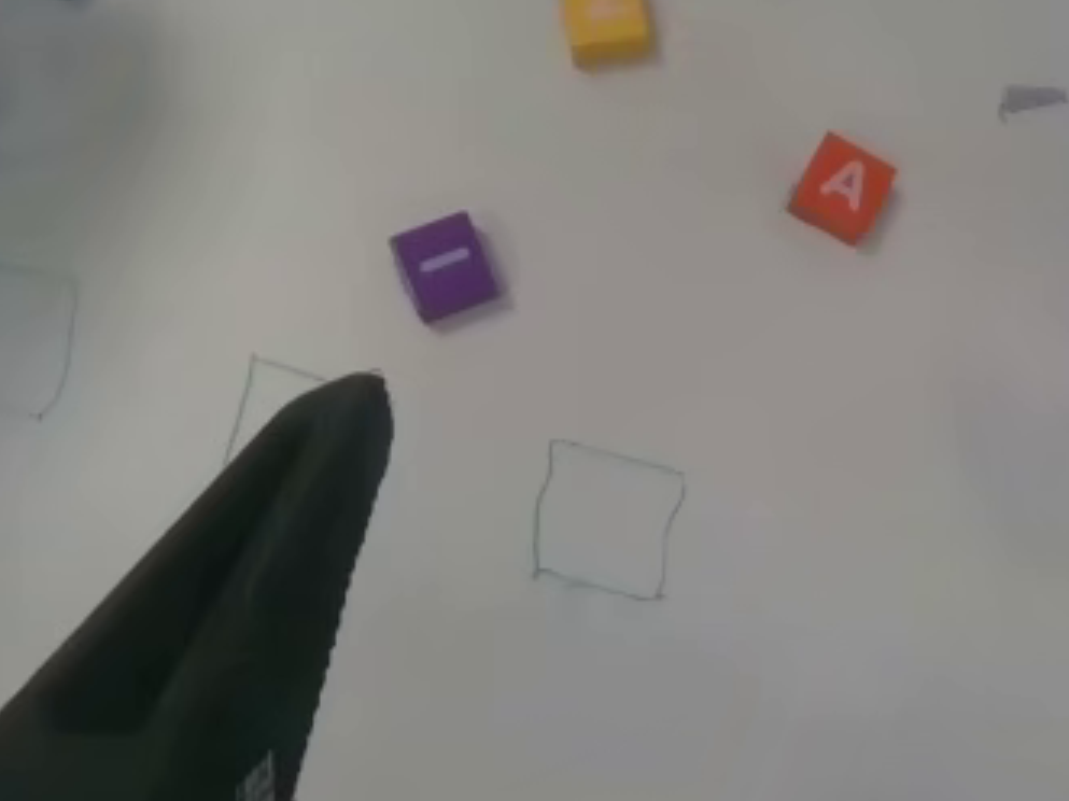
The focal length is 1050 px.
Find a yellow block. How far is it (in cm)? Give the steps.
Position in the image: (605, 4)
Endpoints: (563, 23), (649, 6)
Apparent span = √((649 - 563)² + (23 - 6)²) = 88 px
Physical span ≈ 3.2 cm
Distance from the camera = focal length · physical span / apparent span = 1050 · 3.2 / 88 = 38.2 cm
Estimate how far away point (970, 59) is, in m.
0.412
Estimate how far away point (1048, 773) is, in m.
0.376
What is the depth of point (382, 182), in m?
0.386
